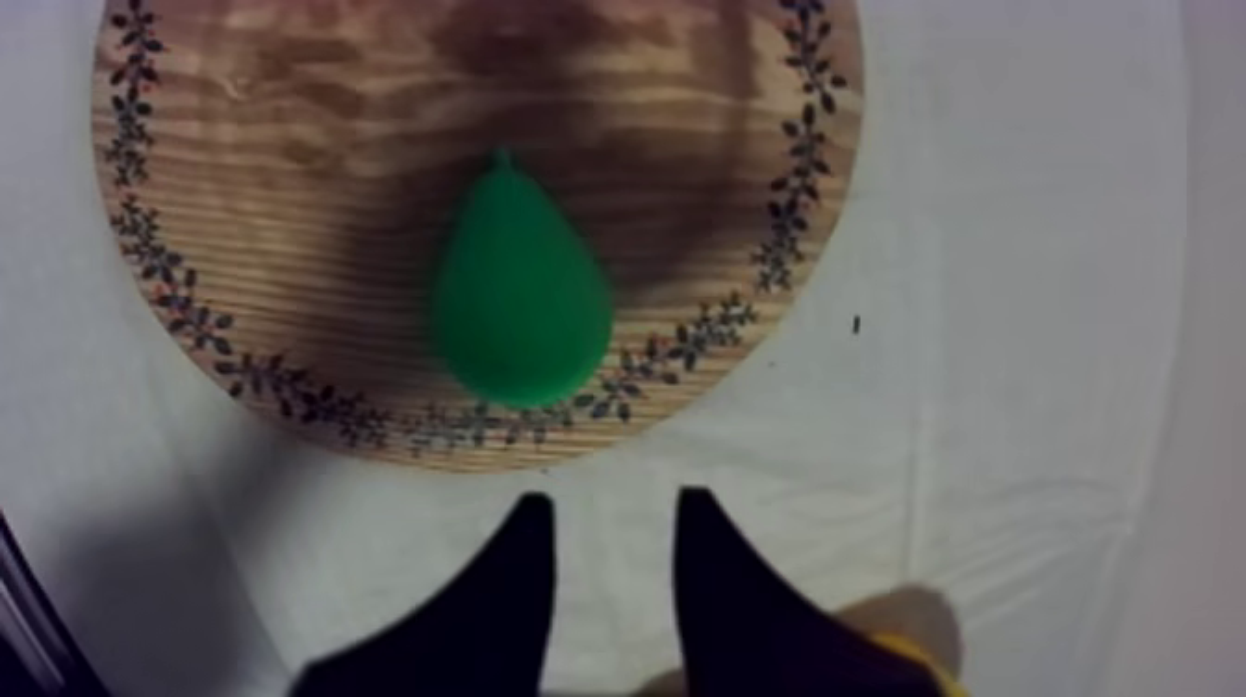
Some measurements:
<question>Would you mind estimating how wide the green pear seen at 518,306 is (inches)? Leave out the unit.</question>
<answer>2.6</answer>
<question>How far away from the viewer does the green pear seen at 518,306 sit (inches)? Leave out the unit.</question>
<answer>8.6</answer>
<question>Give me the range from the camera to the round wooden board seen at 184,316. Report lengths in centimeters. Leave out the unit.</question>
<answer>23.7</answer>
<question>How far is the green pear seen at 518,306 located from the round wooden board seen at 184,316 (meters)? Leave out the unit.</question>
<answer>0.140</answer>
